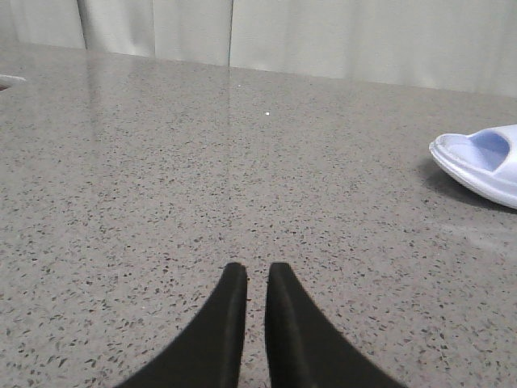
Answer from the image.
Question: How much lateral travel brings the tool tip in line with the slipper @ x=485, y=162 in cm? A rough figure will do. Just the number. Positive means left.
Answer: -18

Question: How much does the wrist need to advance for the fingertips to be even with the slipper @ x=485, y=162 in cm? A rough figure will do. Just the number.
Answer: 20

